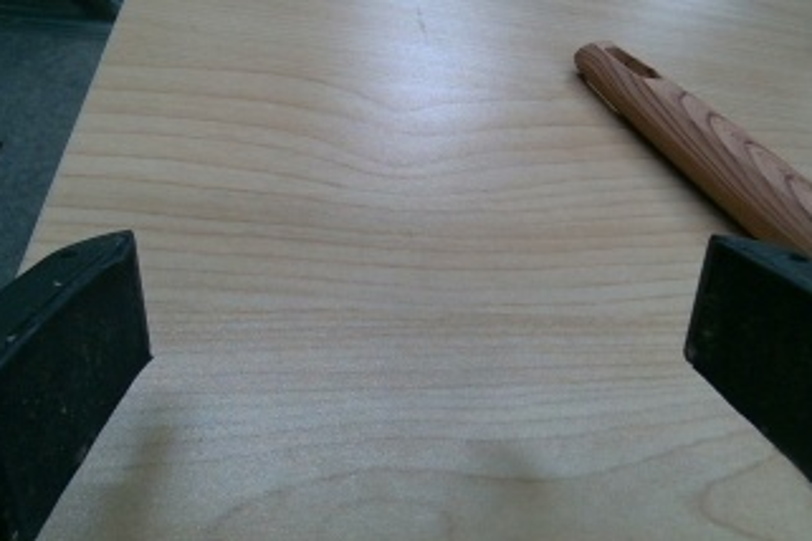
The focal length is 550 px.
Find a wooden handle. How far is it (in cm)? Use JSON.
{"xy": [770, 198], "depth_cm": 15.0}
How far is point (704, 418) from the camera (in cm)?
12.4
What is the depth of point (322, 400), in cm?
11.3
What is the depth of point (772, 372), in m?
0.074
